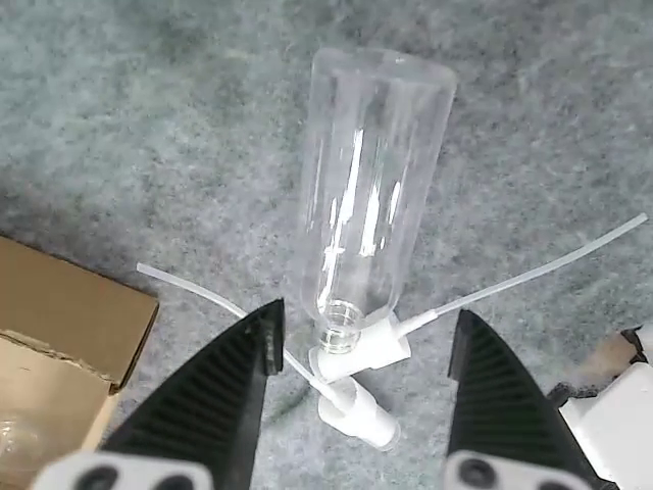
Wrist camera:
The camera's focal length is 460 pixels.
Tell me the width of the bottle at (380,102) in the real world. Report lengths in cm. 4.9 cm
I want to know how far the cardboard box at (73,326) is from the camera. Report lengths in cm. 16.0 cm
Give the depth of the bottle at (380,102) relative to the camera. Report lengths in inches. 6.6 in
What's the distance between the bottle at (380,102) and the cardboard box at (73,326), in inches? 5.3 in
